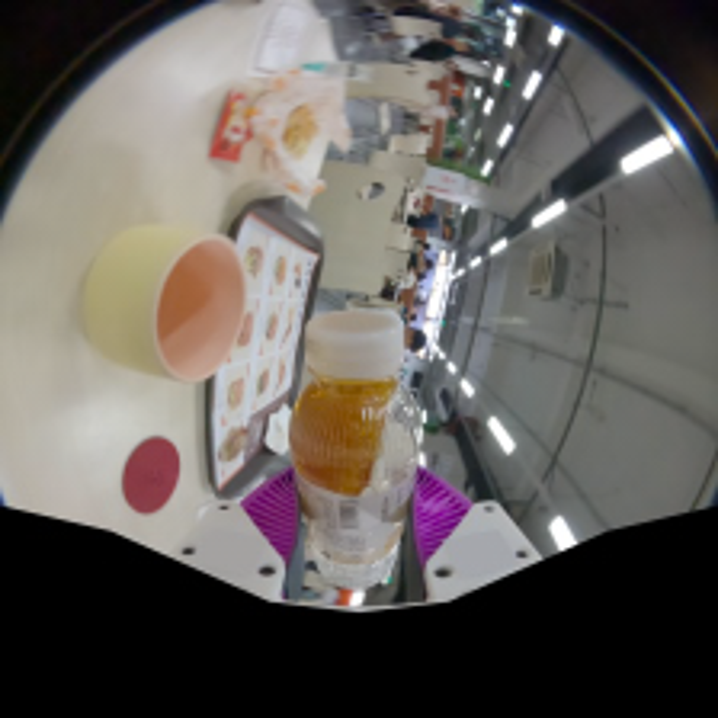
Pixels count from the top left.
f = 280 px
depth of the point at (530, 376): 176 in.
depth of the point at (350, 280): 27 in.
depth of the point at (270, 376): 17 in.
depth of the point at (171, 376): 5 in.
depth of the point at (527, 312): 189 in.
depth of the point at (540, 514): 119 in.
